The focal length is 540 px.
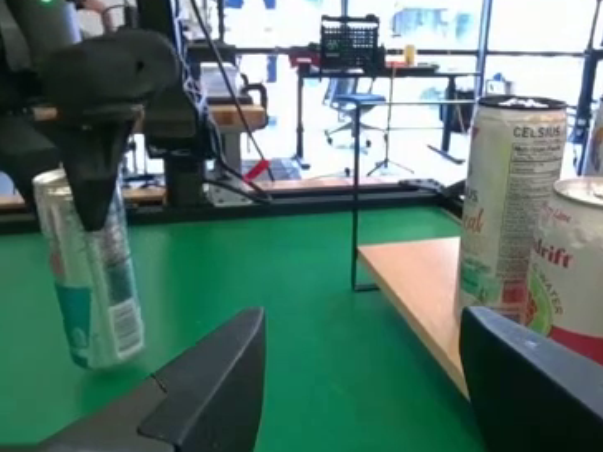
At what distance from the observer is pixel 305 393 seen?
15.15 inches

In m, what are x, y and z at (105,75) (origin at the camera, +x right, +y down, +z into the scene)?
(-0.098, -0.076, 0.280)

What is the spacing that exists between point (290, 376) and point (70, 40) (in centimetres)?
26.9

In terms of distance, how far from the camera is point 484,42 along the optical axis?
11.593 feet

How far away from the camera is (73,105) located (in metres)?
0.283

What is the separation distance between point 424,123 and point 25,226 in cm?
312.3

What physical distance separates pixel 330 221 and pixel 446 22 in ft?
10.615

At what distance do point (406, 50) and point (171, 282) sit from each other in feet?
10.330

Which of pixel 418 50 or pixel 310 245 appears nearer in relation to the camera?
pixel 310 245

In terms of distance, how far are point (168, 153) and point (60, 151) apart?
1.268 ft

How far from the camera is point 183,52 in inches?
24.41

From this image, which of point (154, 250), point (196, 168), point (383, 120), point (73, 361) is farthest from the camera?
point (383, 120)

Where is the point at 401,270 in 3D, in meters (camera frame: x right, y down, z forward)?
(0.089, 0.040, 0.474)

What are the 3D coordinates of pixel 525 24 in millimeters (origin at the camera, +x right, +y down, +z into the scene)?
(1471, -1322, 3516)

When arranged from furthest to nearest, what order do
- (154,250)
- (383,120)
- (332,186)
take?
(383,120)
(332,186)
(154,250)

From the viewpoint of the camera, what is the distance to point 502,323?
95mm

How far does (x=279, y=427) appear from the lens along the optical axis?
0.351 metres

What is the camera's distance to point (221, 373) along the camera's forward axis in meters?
0.075

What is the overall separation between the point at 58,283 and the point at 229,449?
0.329 metres

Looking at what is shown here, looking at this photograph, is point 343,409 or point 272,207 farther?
point 272,207

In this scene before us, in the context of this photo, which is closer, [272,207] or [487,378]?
[487,378]

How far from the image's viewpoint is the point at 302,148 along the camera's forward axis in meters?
3.264

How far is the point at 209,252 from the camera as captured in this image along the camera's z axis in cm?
63.0
